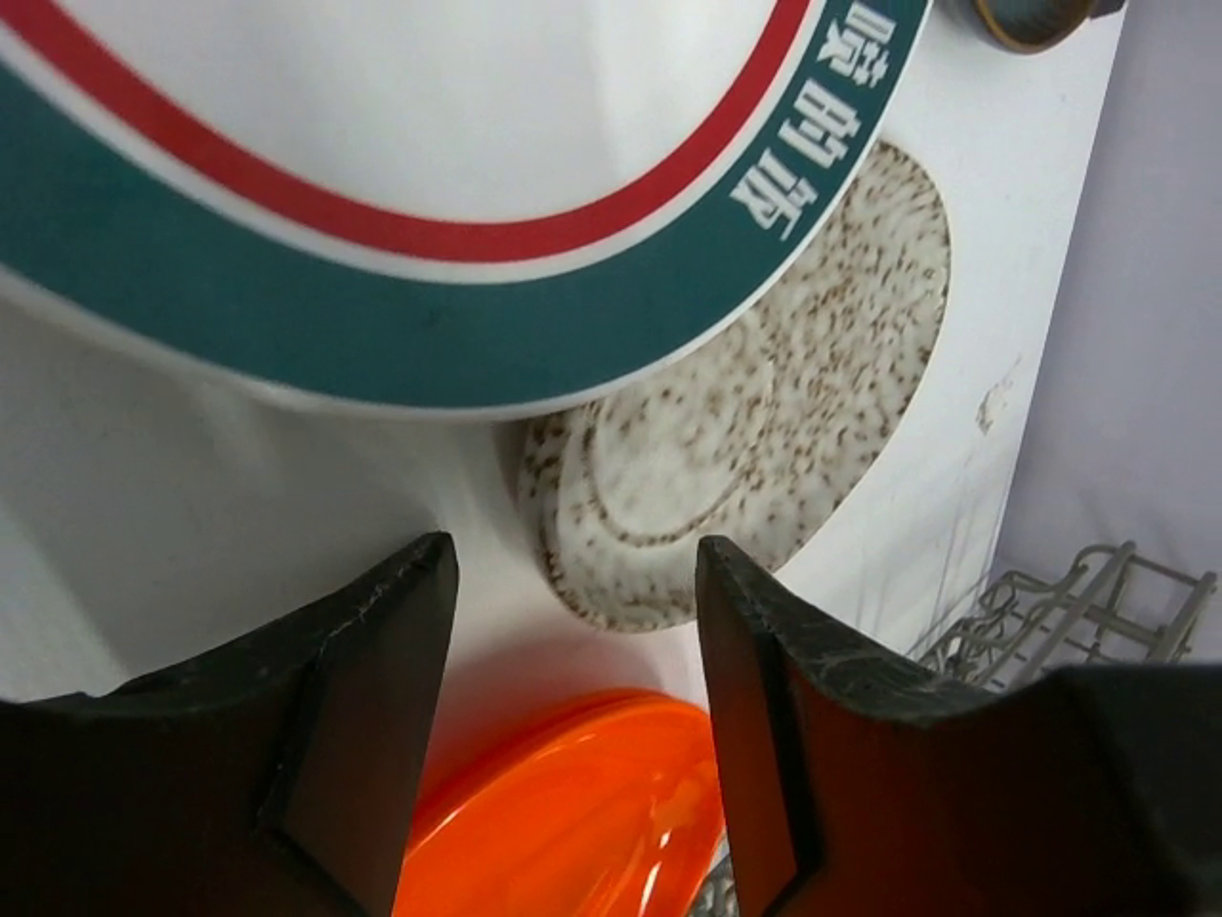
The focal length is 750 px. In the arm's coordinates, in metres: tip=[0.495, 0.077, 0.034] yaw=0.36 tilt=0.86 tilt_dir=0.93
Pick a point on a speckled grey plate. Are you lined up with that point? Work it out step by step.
Speckled grey plate: pixel (739, 444)
Going straight down, the gripper lands at: (514, 517)
Error right in the picture ~ 0.074 m
Error up in the picture ~ -0.005 m (as if seen from straight overhead; perspective puts the point's pixel above the landing spot)
Picture right, in the arm's axes = (cos(yaw), sin(yaw)) = (cos(0.36), sin(0.36)) = (0.936, 0.352)
Picture up, in the arm's axes = (-sin(yaw), cos(yaw)) = (-0.352, 0.936)
Move = error right * picture right + error up * picture up = 0.074 * (0.936, 0.352) + (-0.005) * (-0.352, 0.936) = (0.071, 0.021) m
Target = tip + move = (0.495, 0.077) + (0.071, 0.021) = (0.566, 0.098) m
Length of the move = sqrt(0.071**2 + 0.021**2) = 0.074 m
Lined up (within 0.02 m)? 0.074 >= 0.02, so no
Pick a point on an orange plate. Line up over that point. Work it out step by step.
Orange plate: pixel (587, 816)
Going straight down, the gripper lands at: (514, 517)
Error right in the picture ~ 0.011 m
Error up in the picture ~ -0.094 m
Picture right, in the arm's axes = (cos(yaw), sin(yaw)) = (cos(0.36), sin(0.36)) = (0.936, 0.352)
Picture up, in the arm's axes = (-sin(yaw), cos(yaw)) = (-0.352, 0.936)
Move = error right * picture right + error up * picture up = 0.011 * (0.936, 0.352) + (-0.094) * (-0.352, 0.936) = (0.043, -0.084) m
Target = tip + move = (0.495, 0.077) + (0.043, -0.084) = (0.538, -0.007) m
Length of the move = sqrt(0.043**2 + (-0.084)**2) = 0.094 m
Lined up before moving (within 0.02 m)? 0.094 >= 0.02, so no
